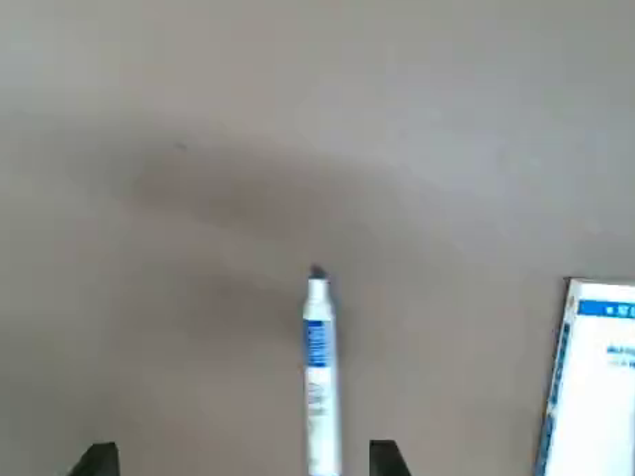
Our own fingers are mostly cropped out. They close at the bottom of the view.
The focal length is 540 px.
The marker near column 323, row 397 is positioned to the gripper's right.
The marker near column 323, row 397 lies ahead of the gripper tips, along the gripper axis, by 15 cm.
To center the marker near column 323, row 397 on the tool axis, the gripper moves 3 cm right and 4 cm down.
